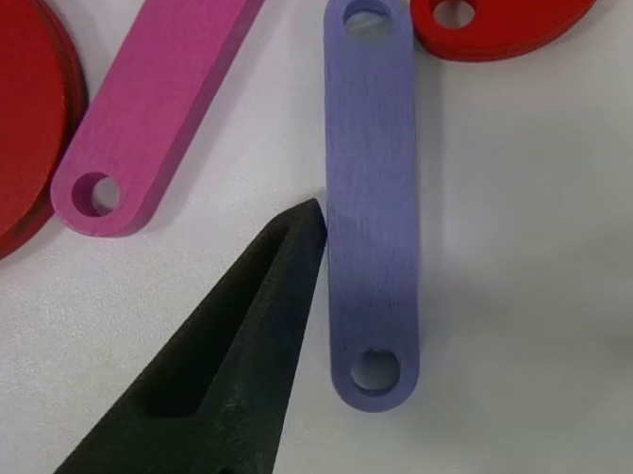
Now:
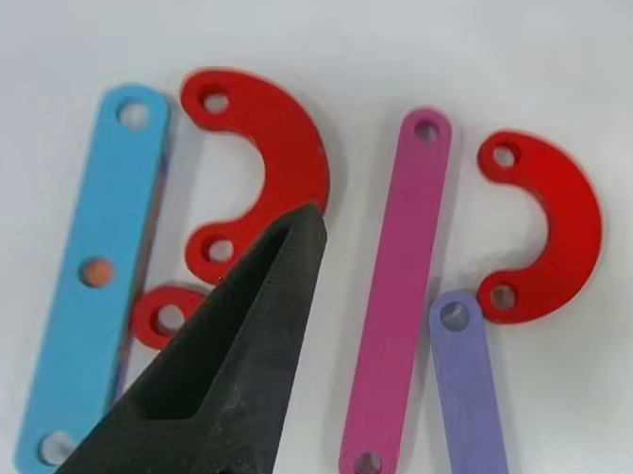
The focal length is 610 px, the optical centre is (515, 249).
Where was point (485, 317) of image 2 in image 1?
[419, 38]
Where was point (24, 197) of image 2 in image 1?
out of view
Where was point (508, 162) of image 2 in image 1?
out of view
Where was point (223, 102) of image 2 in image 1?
out of view
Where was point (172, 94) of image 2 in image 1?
out of view
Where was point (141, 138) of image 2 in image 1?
out of view
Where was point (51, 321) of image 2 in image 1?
out of view
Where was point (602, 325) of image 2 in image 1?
[611, 85]
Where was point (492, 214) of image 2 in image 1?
out of view
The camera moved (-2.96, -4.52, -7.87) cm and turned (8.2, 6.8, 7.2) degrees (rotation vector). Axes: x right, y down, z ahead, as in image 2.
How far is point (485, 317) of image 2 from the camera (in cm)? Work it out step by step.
Match in image 1: (419, 38)
Lens distortion: small
Without the rotation = (419, 38) rotated by (-8.2, -6.8, -7.2) degrees = (328, 145)
Shift in y = 145 - 317 = -172 px
Pixels from centre = 145 - 249 = -104 px
Depth = (focal length × move down - pixels from centre × move ahead) / shift = (610 × (-4.52) - (-104) × (-7.87)) / (-172) = (-2757.2 - 818.48) / (-172) = -3575.68 / (-172) = 20.8 cm
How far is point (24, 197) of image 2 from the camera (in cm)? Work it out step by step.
Match in image 1: out of view, so can't triangulate
Estimated depth ≈ 18.8 cm
